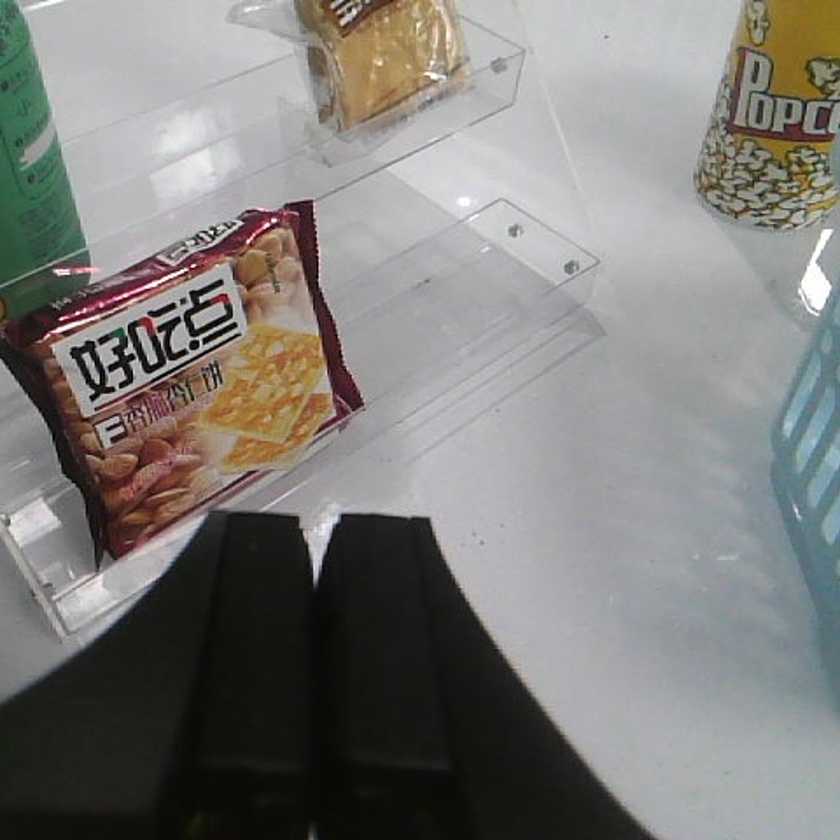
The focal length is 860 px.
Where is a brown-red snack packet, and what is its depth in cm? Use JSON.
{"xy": [184, 377], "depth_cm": 35.9}
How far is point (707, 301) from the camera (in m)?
0.514
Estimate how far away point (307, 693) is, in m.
0.079
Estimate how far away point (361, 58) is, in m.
0.416
